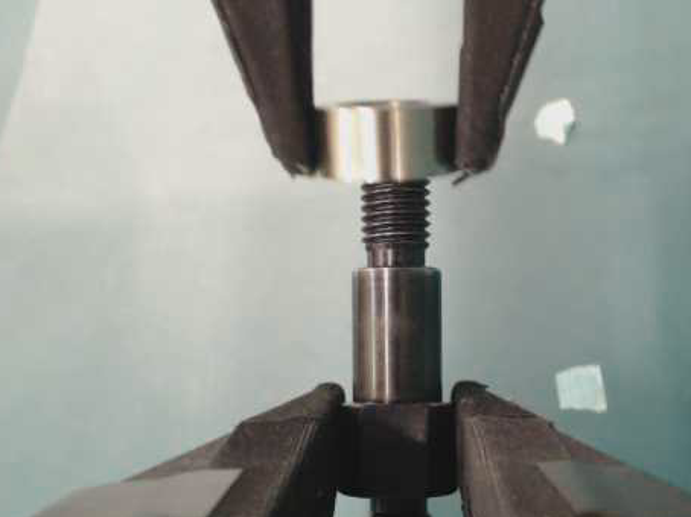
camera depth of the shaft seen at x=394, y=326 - 0.157 m.
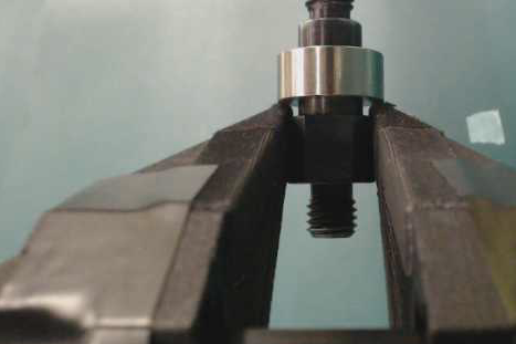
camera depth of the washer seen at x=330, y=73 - 0.155 m.
